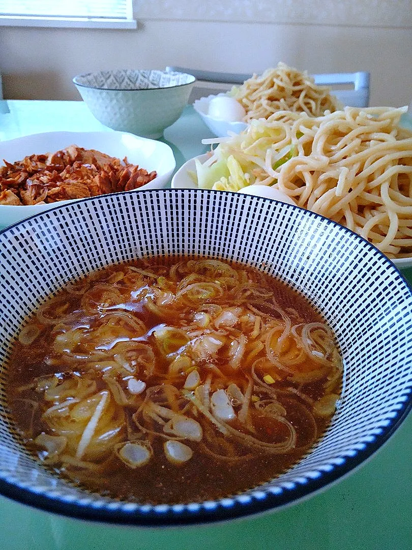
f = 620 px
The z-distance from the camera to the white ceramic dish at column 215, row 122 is 732 mm.
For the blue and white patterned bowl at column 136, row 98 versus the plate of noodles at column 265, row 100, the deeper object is the plate of noodles.
